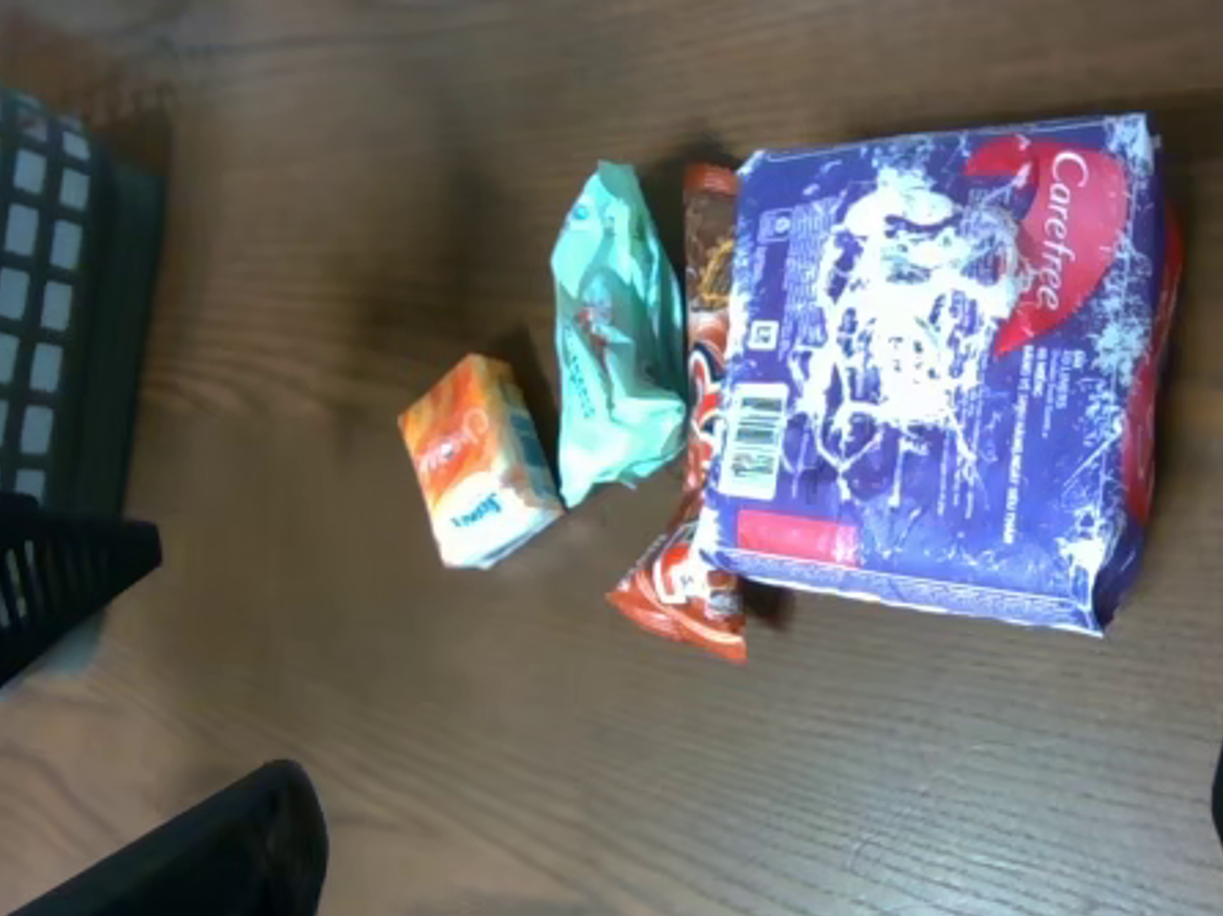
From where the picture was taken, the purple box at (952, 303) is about 22.2 cm away.
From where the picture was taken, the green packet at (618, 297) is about 31.7 cm away.
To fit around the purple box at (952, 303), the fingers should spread 11.3 cm.
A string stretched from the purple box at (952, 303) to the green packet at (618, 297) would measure 13.8 cm.
